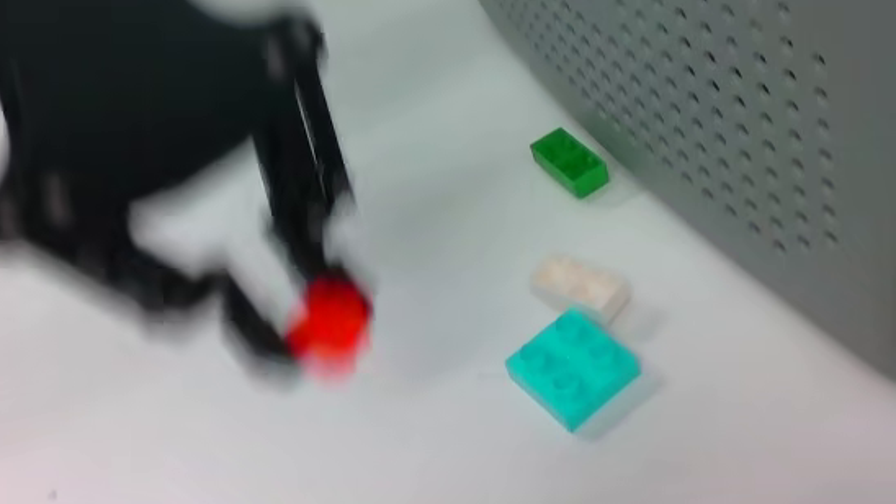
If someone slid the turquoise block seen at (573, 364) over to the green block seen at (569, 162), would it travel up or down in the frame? up
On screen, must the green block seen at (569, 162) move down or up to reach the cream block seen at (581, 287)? down
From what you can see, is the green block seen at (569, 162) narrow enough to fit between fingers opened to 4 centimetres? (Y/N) Y
